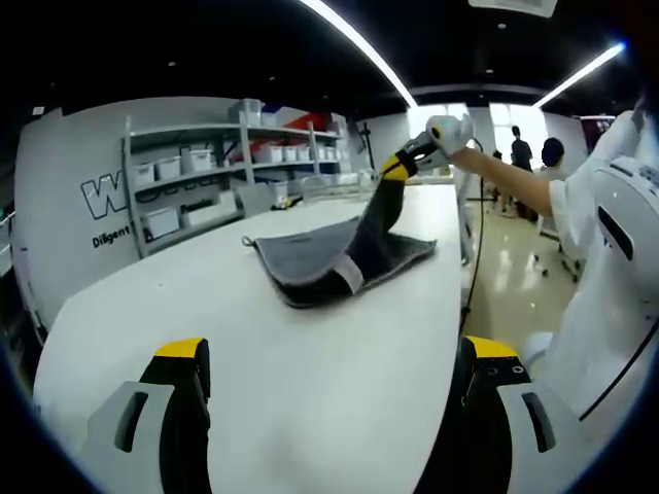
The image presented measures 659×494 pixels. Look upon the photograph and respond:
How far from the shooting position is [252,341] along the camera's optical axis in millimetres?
225

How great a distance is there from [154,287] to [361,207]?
87.6 centimetres

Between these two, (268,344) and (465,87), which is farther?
(465,87)

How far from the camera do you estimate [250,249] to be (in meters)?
0.598

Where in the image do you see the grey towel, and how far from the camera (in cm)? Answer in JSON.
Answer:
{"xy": [340, 263], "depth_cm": 29.0}

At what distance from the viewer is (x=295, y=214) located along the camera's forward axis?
3.571 ft

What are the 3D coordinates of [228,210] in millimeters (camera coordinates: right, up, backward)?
(-1310, 444, -2459)

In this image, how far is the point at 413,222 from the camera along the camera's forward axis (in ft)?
2.007

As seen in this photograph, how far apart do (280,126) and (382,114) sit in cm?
318.2

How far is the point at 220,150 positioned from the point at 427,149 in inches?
123.92

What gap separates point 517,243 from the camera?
2.216m

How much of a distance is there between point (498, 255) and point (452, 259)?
2.429 meters

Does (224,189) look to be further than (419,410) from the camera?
Yes

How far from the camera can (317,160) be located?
3573 millimetres

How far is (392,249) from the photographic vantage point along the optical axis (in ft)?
1.341

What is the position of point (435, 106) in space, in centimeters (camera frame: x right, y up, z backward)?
(269.4, 372.5, -448.8)

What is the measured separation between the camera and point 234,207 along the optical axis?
2.532 meters
